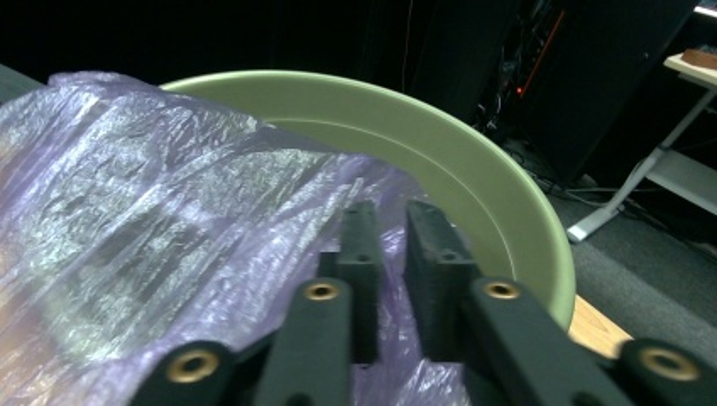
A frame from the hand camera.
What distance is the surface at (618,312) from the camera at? 1.29 m.
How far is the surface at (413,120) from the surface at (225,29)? 1.22 m.
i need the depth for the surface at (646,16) 1.29 m.
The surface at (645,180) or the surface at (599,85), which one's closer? The surface at (599,85).
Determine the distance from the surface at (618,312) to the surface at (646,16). 1.05 m.
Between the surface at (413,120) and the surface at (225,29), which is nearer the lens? The surface at (413,120).
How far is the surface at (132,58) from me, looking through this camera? 1.14 m.
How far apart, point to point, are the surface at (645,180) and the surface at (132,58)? 2.14 m.
